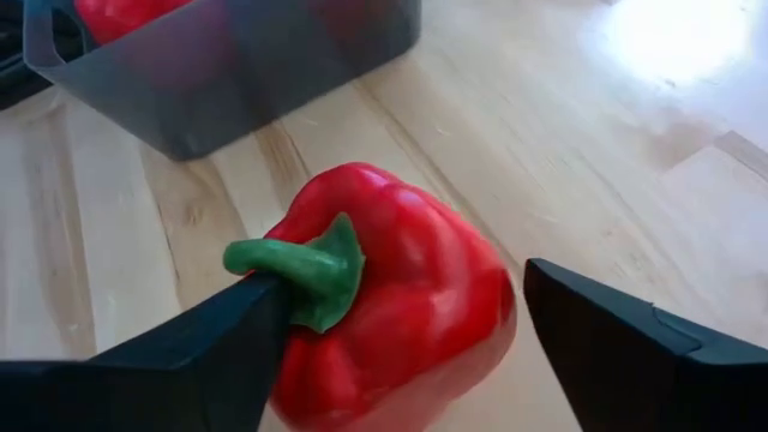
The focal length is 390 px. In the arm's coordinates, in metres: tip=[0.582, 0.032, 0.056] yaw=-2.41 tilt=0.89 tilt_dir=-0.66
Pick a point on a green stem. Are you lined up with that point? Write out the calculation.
Green stem: at (289, 270)
Going straight down, the gripper lands at: (419, 283)
Error right in the picture ≈ -0.027 m
Error up in the picture ≈ -0.004 m
Picture right, in the arm's axes = (cos(yaw), sin(yaw)) = (cos(-2.41), sin(-2.41)) = (-0.744, -0.668)
Picture up, in the arm's axes = (-sin(yaw), cos(yaw)) = (0.668, -0.744)
Move = error right * picture right + error up * picture up = -0.027 * (-0.744, -0.668) + (-0.004) * (0.668, -0.744) = (0.017, 0.021) m
Goal = tip + move = (0.582, 0.032) + (0.017, 0.021) = (0.599, 0.053) m
Distance to move = sqrt(0.017^2 + 0.021^2) = 0.027 m
Lined up (within 0.02 m)? 0.027 >= 0.02, so no
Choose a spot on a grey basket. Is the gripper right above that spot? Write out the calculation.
Grey basket: at (229, 72)
Going straight down, the gripper lands at: (419, 283)
Error right in the picture ≈ -0.086 m
Error up in the picture ≈ 0.115 m
Picture right, in the arm's axes = (cos(yaw), sin(yaw)) = (cos(-2.41), sin(-2.41)) = (-0.744, -0.668)
Picture up, in the arm's axes = (-sin(yaw), cos(yaw)) = (0.668, -0.744)
Move = error right * picture right + error up * picture up = -0.086 * (-0.744, -0.668) + 0.115 * (0.668, -0.744) = (0.141, -0.028) m
Goal = tip + move = (0.582, 0.032) + (0.141, -0.028) = (0.723, 0.004) m
Distance to move = sqrt(0.141^2 + (-0.028)^2) = 0.144 m
Lined up (within 0.02 m)? 0.144 >= 0.02, so no
